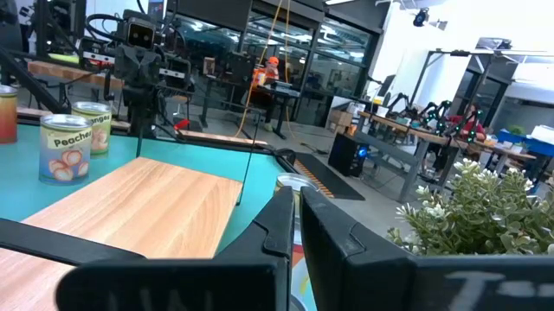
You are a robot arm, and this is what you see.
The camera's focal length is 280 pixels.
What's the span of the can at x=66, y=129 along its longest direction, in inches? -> 4.4 inches
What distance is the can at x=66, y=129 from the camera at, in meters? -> 0.427 meters
